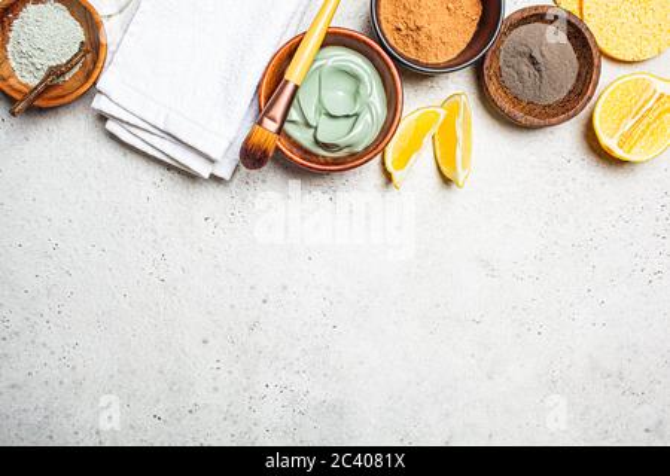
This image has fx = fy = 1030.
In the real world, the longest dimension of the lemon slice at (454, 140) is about 7 cm.
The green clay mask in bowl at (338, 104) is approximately 8 cm in width.
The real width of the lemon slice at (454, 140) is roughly 3 cm.
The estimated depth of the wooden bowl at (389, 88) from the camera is 75 cm.
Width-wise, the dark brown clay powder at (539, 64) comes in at 6 cm.
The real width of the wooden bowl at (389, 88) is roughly 10 cm.
